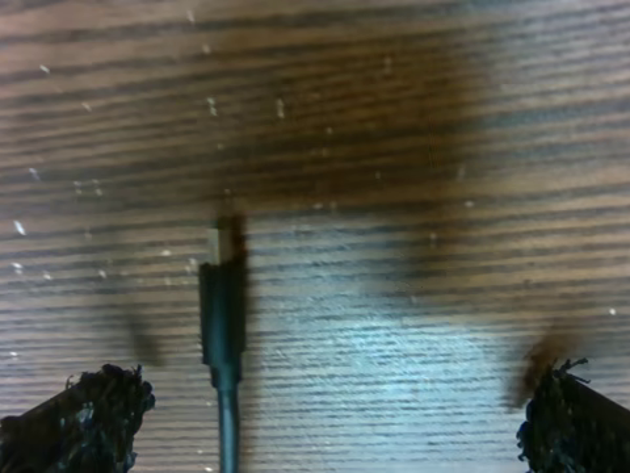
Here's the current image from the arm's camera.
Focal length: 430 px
> how far away is pixel column 570, row 330 from pixel column 243, row 417
Give it in cm.
Around 8.3 centimetres.
> If I'm looking through this camera, how far away is pixel column 243, row 417 (cm)?
Close to 11.3 centimetres.
> does pixel column 558, row 76 exceed 11 centimetres in distance from the camera
(Y/N)
N.
> How far away does pixel column 442, row 100 sit from the point where this was shot (cm)?
About 7.5 centimetres.
